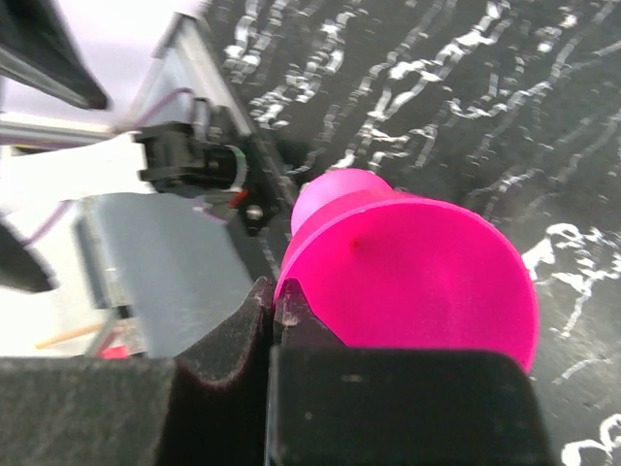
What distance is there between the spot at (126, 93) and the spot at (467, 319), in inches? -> Around 30.9 in.
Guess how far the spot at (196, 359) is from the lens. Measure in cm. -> Around 7.5 cm.
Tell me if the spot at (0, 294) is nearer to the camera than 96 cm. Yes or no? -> No.
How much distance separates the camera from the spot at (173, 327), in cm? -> Around 75.5 cm.
